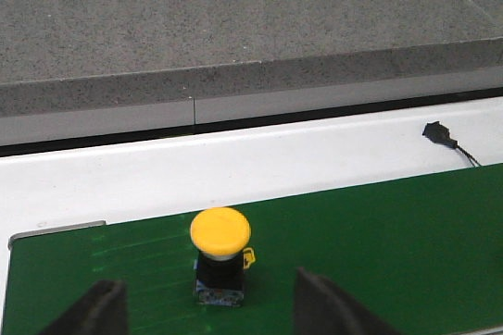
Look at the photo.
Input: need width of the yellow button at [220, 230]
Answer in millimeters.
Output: about 38 millimeters
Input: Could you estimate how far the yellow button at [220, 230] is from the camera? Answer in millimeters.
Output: about 287 millimeters
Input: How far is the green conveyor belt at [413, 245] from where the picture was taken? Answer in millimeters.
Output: about 366 millimeters
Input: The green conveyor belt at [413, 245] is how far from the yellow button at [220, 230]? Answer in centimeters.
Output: about 17.7 centimeters
